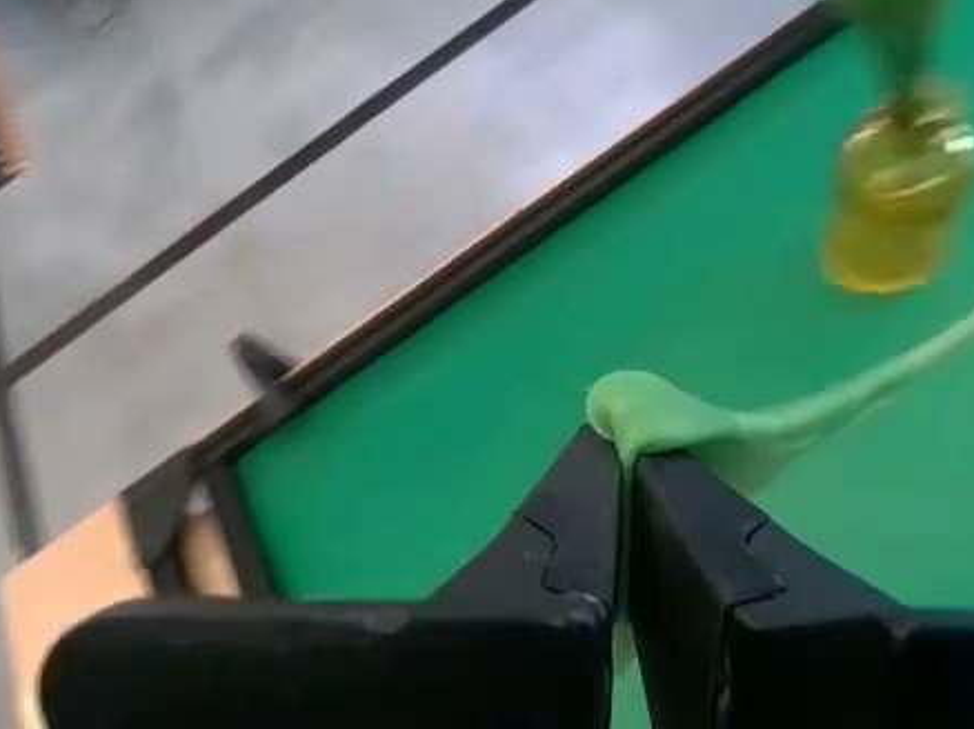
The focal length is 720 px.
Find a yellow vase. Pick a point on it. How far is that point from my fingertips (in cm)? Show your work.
Where the fingertips would meet: at (595, 465), depth: about 11.0 cm
Yellow vase: at (910, 165), depth: about 33.1 cm
Ahead = object depth - fingertip depth = 33.1 - 11.0 = 22.1 cm
Right of the fingertips: about 16.7 cm
Down from the fingertips: about -9.9 cm
Straight-line distance = sqrt(ahead^2 + right^2 + down^2) = sqrt(22.1^2 + 16.7^2 + (-9.9)^2) = 29.4 cm
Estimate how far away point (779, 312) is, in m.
0.43
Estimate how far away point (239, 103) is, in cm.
185.1
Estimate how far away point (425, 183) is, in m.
1.56
